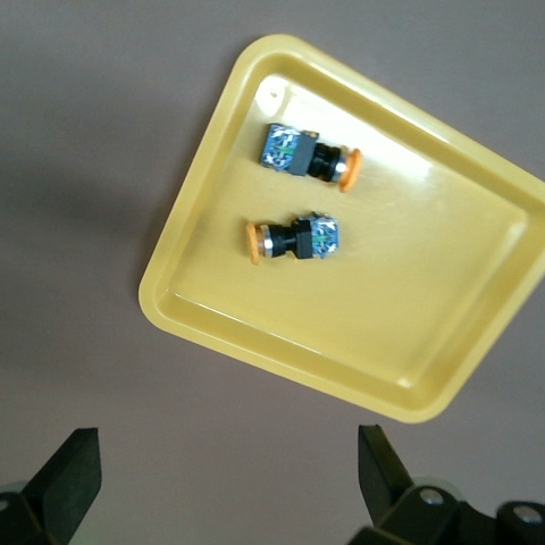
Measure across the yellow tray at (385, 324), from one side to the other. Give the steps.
Physical span ≈ 26.2 cm
Opposite edges: (289, 379), (422, 111)
Span in pixels = sqrt((422 - 289)^2 + (379 - 111)^2) = 299 px
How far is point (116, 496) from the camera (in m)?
0.494
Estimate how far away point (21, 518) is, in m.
0.099
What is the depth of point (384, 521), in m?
0.095
